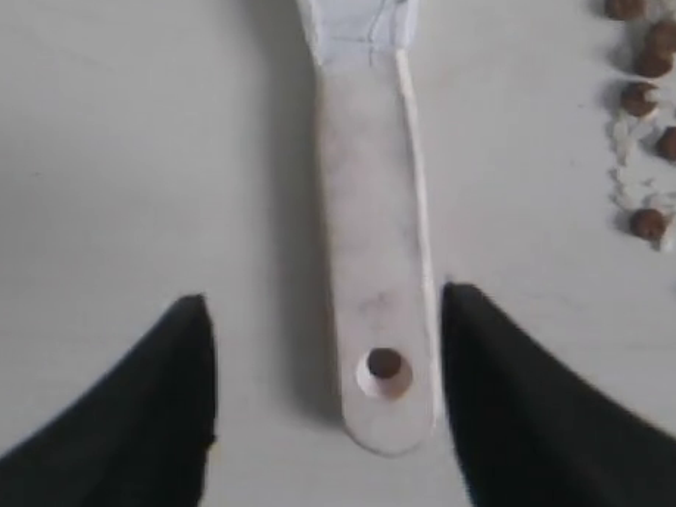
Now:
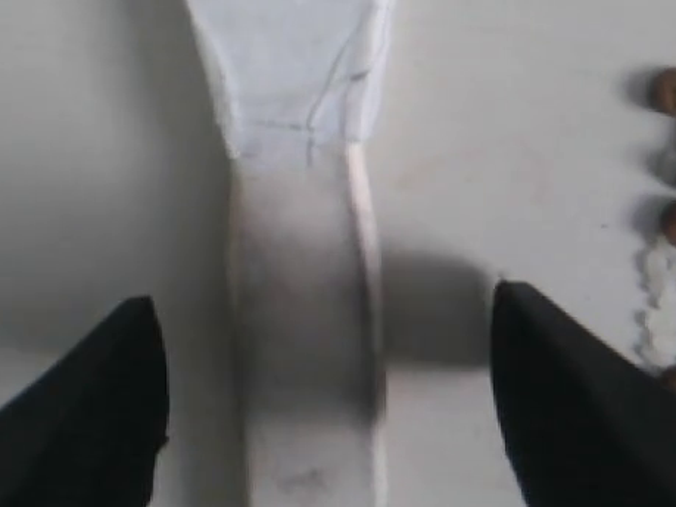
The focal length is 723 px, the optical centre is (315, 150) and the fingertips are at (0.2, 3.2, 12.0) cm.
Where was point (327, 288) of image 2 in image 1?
[385, 154]
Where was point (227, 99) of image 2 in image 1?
[313, 23]
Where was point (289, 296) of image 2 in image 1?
[358, 162]
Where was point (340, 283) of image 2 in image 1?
[393, 151]
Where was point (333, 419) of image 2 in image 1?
[393, 253]
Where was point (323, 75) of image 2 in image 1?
[378, 2]
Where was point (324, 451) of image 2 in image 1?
[388, 279]
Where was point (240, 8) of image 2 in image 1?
out of view
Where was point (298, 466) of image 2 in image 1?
[369, 292]
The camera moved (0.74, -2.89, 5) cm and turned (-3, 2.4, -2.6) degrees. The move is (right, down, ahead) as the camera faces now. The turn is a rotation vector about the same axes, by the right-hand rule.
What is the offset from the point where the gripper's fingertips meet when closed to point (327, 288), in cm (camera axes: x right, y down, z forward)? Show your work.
Match in image 1: (385, 154)
Lens distortion: small
Corrected for the turn = (385, 154) rotated by (3, -2.4, 2.6) degrees = (355, 119)
Disparity in y = 119 − 288 = -169 px
Pixels from centre = 119 − 150 = -31 px
Depth = (focal length × move down − pixels from centre × move ahead) / disparity = (723 × (-2.89) − (-31) × 5) / (-169) = (-2089.47 − (-155)) / (-169) = -1934.47 / (-169) = 11.4 cm
Right of the camera = (x − centre x) × depth / focal length = (327 − 315) × 11.4 / 723 = 0.2 cm
Down from the camera = (y − centre y) × depth / focal length = (288 − 150) × 11.4 / 723 = 2.2 cm
From the fingertips = (right, down, depth) − fingertips = (0.2, 2.2, 11.4) − (0.2, 3.2, 12.0) = (0.0, -1.0, -0.6) cm
Would the fingertips close on that exact spot? maybe
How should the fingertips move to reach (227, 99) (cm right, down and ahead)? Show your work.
Match in image 1: (313, 23)
Lens distortion: small
Corrected for the turn = (313, 23) rotated by (3, -2.4, 2.6) degrees = (289, -17)
Disparity in y = -17 − 99 = -116 px
Pixels from centre = -17 − 150 = -167 px
Depth = (focal length × move down − pixels from centre × move ahead) / disparity = (723 × (-2.89) − (-167) × 5) / (-116) = (-2089.47 − (-835)) / (-116) = -1254.47 / (-116) = 10.8 cm
Right of the camera = (x − centre x) × depth / focal length = (227 − 315) × 10.8 / 723 = -1.3 cm
Down from the camera = (y − centre y) × depth / focal length = (99 − 150) × 10.8 / 723 = -0.8 cm
From the fingertips = (right, down, depth) − fingertips = (-1.3, -0.8, 10.8) − (0.2, 3.2, 12.0) = (-1.5, -4.0, -1.2) cm
Would the fingertips close on that exact spot? no
